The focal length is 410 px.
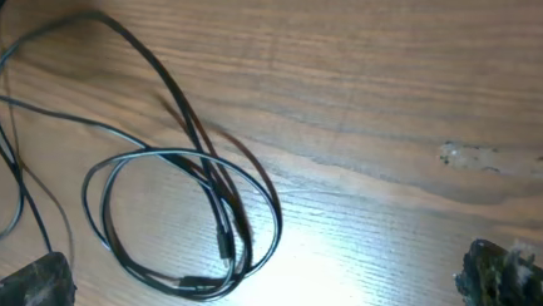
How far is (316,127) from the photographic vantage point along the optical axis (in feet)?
1.00

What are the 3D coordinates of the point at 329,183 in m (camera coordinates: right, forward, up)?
(0.043, 0.307, -0.023)

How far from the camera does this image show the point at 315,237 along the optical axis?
1.039ft

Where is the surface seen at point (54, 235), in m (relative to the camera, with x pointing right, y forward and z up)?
(-0.225, 0.414, -0.085)

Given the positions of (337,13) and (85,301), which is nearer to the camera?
(337,13)

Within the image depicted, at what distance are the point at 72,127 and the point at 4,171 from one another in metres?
0.11

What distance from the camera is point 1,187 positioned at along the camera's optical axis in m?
0.43

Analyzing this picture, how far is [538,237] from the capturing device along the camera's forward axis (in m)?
0.27

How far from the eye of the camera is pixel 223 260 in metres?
0.34

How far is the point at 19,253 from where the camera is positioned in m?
0.44

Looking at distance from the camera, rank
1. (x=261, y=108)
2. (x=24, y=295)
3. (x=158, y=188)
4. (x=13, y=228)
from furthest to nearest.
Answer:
(x=13, y=228)
(x=158, y=188)
(x=261, y=108)
(x=24, y=295)

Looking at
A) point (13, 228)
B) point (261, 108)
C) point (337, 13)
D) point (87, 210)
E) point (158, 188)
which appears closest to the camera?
point (337, 13)

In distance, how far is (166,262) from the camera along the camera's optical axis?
369 mm

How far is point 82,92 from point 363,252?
0.29 metres

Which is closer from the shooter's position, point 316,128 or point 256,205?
point 316,128

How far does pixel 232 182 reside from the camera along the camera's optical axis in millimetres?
334

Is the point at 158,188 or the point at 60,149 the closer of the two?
the point at 158,188

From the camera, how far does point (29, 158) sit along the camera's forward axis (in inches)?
16.24

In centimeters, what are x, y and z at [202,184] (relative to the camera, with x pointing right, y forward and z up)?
(-5.7, 33.4, -2.6)

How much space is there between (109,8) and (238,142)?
17.0 cm

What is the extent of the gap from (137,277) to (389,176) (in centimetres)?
24.8

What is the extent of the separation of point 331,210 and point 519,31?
0.554 ft

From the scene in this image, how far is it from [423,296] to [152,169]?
239mm
